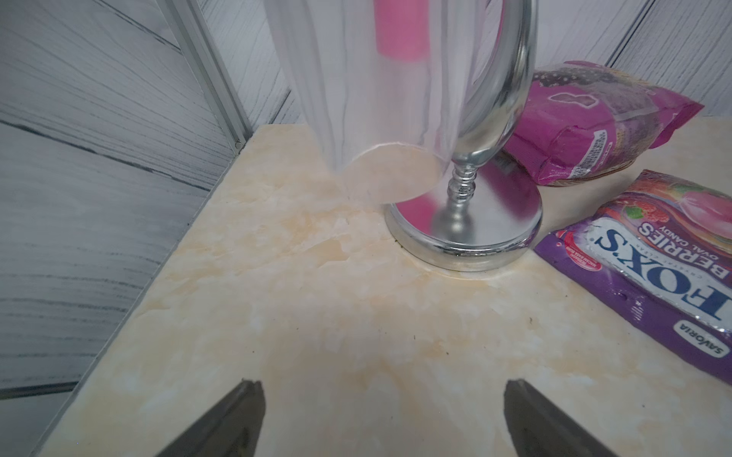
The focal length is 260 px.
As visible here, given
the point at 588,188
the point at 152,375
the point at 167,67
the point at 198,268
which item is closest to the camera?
the point at 152,375

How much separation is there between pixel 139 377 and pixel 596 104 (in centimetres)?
42.9

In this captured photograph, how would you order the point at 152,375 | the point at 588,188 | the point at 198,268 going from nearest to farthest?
the point at 152,375 < the point at 198,268 < the point at 588,188

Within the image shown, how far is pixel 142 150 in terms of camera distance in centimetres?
30.4

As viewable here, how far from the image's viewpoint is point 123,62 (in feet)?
0.938

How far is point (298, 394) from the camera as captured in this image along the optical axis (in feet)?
0.538

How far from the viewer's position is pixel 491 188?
9.53 inches

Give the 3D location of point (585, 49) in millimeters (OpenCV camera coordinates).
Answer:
(319, -263, 381)

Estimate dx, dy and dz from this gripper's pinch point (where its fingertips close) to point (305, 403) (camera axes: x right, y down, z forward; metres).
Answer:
(-0.042, 0.048, 0.066)

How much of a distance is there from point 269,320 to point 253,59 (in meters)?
0.349

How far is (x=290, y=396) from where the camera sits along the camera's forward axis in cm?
16.3

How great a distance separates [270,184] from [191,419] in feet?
0.724

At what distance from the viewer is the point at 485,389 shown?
0.159m

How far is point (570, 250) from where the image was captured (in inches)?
7.93

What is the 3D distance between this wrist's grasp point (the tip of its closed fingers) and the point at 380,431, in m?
0.079

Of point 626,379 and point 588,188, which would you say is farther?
point 588,188

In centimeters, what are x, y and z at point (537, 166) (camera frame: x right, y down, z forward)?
(15.9, -6.3, 24.5)

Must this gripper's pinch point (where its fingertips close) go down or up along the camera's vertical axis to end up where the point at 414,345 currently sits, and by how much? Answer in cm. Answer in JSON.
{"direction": "down", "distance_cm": 2.1}

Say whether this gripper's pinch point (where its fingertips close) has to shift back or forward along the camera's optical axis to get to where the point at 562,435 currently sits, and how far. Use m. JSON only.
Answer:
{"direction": "back", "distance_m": 0.032}

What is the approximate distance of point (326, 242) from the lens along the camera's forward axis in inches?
9.56

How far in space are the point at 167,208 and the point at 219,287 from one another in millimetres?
187

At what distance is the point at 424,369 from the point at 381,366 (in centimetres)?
2.8

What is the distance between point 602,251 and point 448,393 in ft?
0.502

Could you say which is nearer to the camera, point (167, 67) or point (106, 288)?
point (106, 288)

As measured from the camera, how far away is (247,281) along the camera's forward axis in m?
0.221

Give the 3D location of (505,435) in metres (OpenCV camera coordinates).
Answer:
(0.076, 0.106, 0.146)

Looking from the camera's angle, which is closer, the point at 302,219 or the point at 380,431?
the point at 380,431
